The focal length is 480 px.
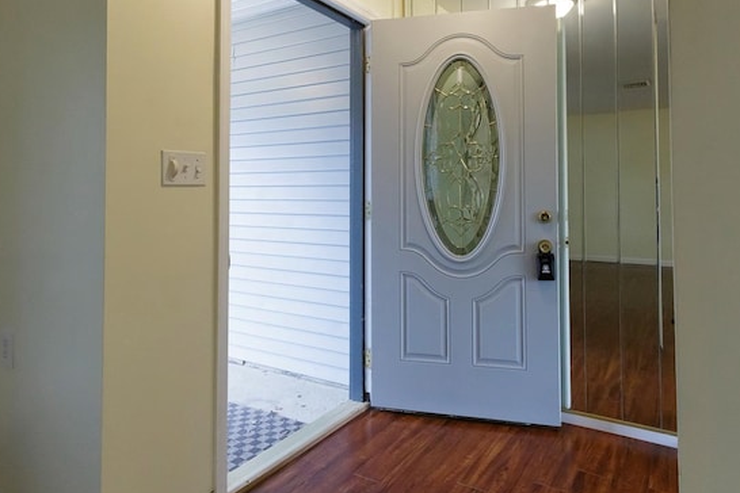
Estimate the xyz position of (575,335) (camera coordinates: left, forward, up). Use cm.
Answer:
(-104, 241, -45)

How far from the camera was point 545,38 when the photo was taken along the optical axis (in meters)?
2.32

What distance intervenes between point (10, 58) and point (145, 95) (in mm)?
630

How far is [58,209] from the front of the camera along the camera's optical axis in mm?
1536

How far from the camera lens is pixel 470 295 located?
2476 mm

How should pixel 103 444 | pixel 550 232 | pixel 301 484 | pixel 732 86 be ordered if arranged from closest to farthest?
pixel 732 86
pixel 103 444
pixel 301 484
pixel 550 232

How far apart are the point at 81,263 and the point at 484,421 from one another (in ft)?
6.41

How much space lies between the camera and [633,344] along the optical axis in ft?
7.40

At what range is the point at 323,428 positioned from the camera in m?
2.38

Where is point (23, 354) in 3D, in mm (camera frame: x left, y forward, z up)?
(1158, 1675, -361)

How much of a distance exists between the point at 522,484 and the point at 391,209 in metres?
1.43

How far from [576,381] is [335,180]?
71.2 inches

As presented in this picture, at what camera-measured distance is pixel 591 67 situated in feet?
7.50

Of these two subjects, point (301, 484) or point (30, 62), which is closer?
point (30, 62)

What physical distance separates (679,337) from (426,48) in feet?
7.17

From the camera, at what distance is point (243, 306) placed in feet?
12.0

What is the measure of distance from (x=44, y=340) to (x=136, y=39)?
99 centimetres

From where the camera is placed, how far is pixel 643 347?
7.30 ft

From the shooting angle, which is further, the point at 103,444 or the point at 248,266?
the point at 248,266

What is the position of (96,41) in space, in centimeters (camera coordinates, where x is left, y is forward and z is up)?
(78, 141, 58)

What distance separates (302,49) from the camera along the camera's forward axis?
3.18m

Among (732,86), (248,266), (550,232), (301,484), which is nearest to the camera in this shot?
(732,86)

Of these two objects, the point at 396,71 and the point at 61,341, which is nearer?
the point at 61,341
